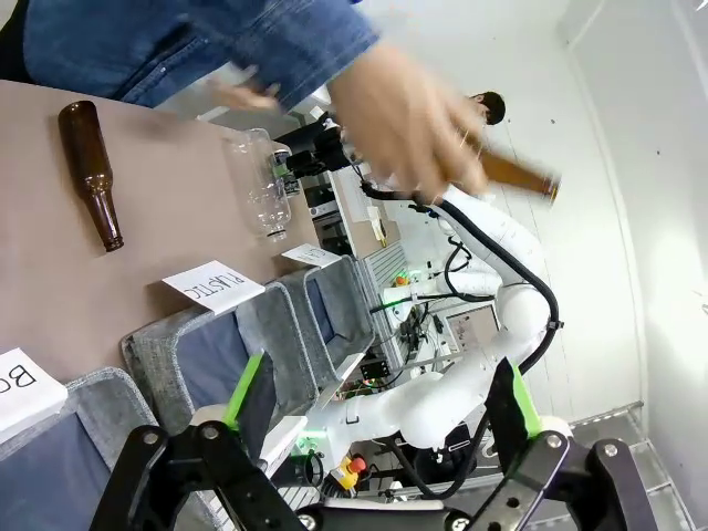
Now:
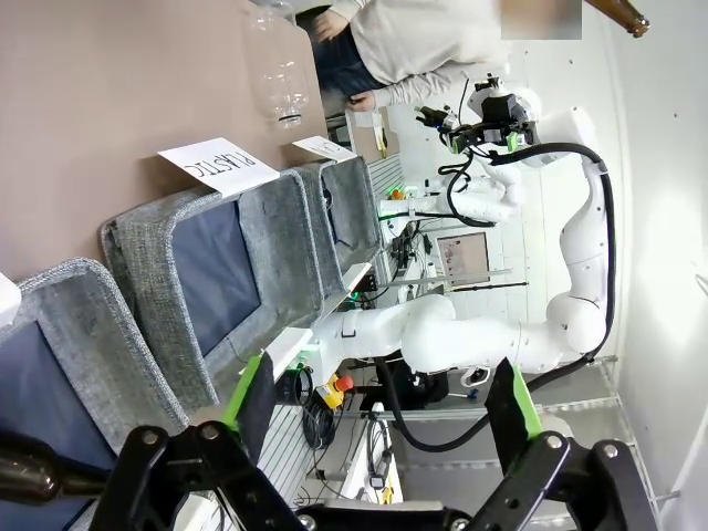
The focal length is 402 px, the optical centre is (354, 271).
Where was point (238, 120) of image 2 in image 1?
[230, 240]
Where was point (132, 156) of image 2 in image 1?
[141, 282]
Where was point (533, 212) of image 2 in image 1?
hidden
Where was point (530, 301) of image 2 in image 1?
[548, 364]
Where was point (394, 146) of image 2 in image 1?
[394, 234]
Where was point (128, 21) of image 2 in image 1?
[127, 167]
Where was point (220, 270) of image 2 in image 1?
[224, 371]
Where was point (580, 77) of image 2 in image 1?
[564, 135]
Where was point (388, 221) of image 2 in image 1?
[393, 308]
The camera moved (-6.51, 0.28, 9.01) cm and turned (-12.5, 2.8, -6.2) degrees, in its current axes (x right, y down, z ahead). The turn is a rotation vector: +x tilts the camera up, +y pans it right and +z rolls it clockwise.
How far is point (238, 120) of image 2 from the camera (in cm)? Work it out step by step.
In image 1: (230, 240)
Lens distortion: too large to triangulate
Depth by eye ≈ 58.1 cm
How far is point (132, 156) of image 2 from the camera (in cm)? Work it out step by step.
In image 1: (141, 282)
Lens distortion: too large to triangulate
Depth by eye ≈ 37.9 cm
